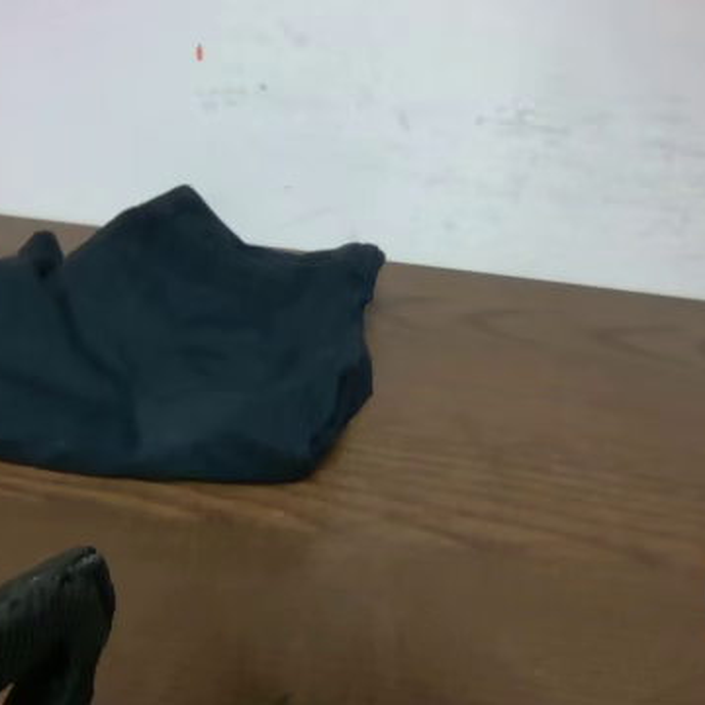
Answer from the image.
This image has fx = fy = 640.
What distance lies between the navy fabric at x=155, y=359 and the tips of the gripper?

31.3 centimeters.

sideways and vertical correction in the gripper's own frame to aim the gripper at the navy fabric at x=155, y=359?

15.0 centimeters to the left, 9.3 centimeters down.

